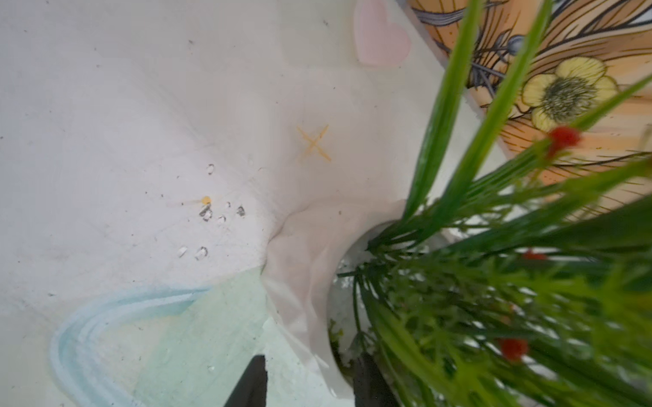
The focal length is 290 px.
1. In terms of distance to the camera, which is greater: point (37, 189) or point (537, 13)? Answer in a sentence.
Point (537, 13) is the more distant one.
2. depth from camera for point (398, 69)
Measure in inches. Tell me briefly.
Roughly 8.8 inches from the viewpoint.
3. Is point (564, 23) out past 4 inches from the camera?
Yep
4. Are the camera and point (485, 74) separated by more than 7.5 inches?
Yep
